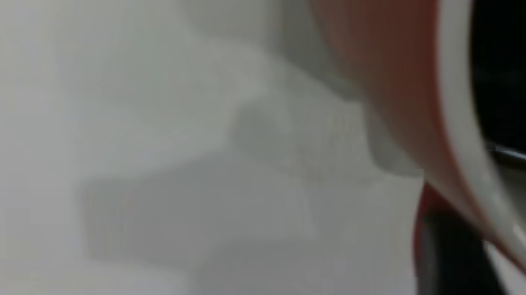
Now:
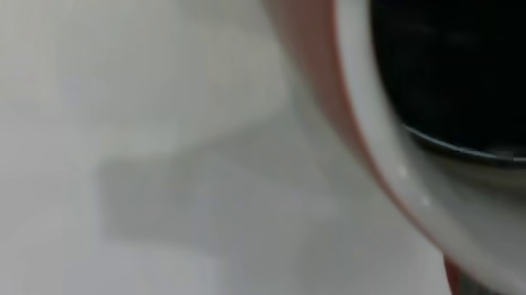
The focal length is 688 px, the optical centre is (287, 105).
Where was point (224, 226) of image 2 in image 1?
out of view
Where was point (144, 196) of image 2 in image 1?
out of view
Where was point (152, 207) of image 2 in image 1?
out of view
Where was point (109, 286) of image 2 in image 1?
out of view
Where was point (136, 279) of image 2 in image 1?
out of view
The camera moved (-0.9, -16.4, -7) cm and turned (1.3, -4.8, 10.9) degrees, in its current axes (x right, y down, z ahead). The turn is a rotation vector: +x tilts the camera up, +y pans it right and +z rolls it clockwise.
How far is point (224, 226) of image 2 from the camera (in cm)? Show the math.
Match in image 1: out of view, so can't triangulate
Depth ≈ 20.1 cm
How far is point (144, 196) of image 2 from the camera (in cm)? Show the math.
Match in image 1: out of view, so can't triangulate
Depth ≈ 19.8 cm
